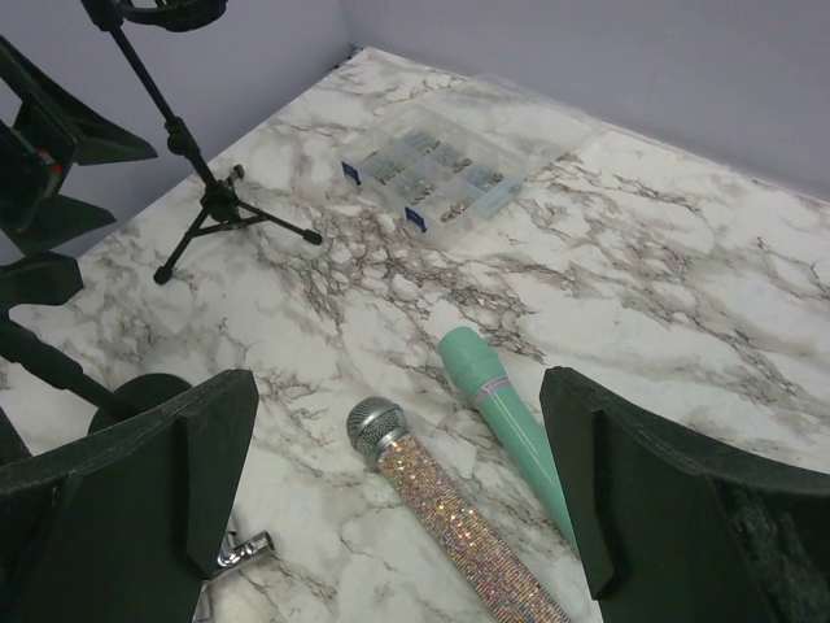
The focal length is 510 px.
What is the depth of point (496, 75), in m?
0.719
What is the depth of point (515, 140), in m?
0.647
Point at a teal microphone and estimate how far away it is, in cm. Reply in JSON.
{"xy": [474, 366], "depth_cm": 43.1}
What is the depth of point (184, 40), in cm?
66.5
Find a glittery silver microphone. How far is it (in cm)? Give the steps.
Location: (468, 539)
Edge pixels: (433, 537), (473, 505)
Size in pixels = sqrt((473 - 433)^2 + (537 - 505)^2) = 51 px
Physical size: about 3.7 cm
Distance = focal length * physical size / size in pixels = 510 * 3.7 / 51 = 37.0 cm
